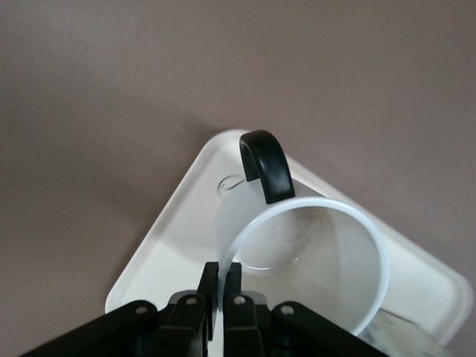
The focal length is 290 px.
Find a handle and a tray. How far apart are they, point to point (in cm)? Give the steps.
Handle: pixel (263, 158), depth ≈ 14.4 cm
Tray: pixel (428, 294), depth ≈ 28.9 cm
Difference in the image plane ≈ 21.9 cm
Depth difference = 28.9 - 14.4 = 14.5 cm
Straight-line distance = sqrt(difference in the image plane^2 + depth difference^2) = sqrt(21.9^2 + 14.5^2) = 26.3 cm
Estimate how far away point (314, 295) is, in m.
0.192
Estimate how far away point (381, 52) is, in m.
0.261
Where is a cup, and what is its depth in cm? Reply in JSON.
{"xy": [309, 249], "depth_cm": 21.4}
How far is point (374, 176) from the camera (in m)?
0.273
